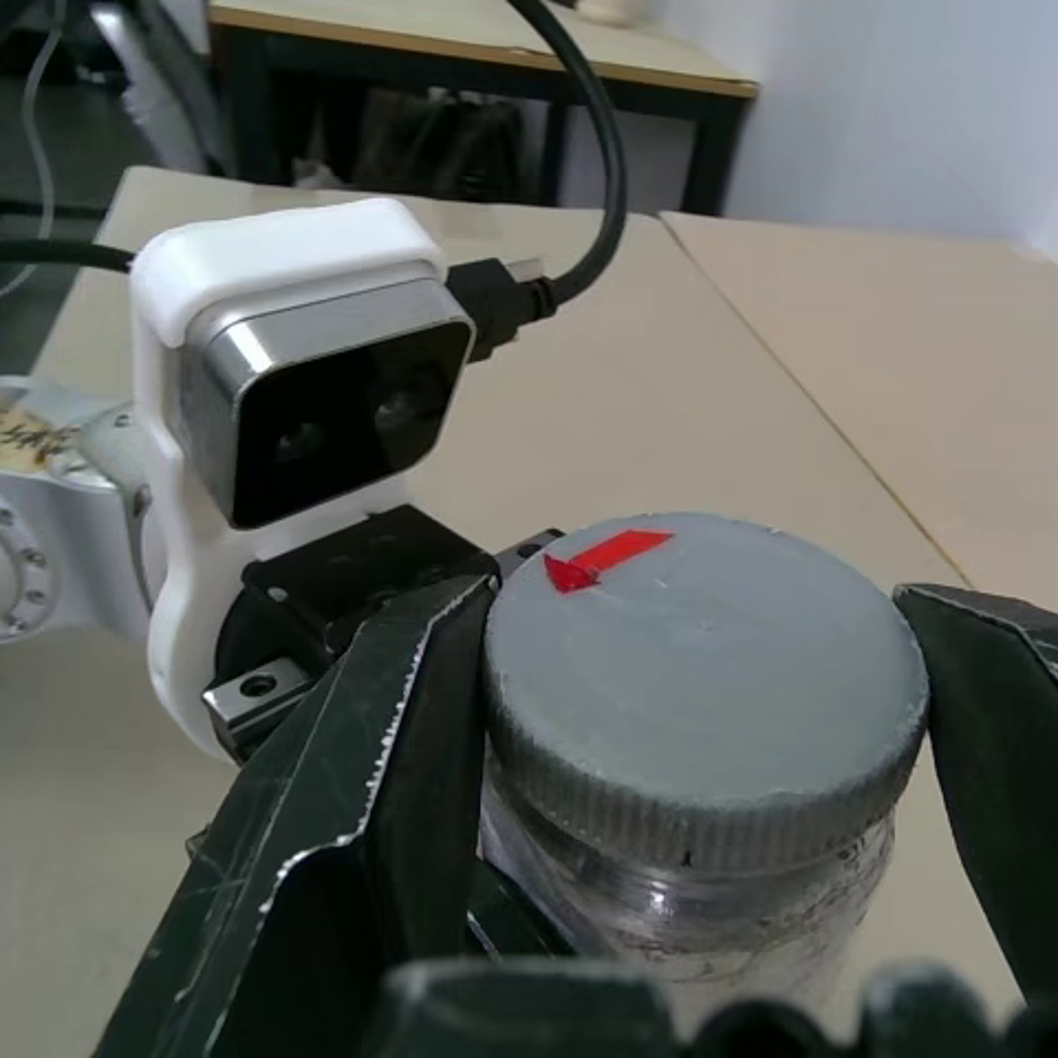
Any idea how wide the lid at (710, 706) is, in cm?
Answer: 4.4
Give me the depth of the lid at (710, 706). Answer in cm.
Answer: 8.4
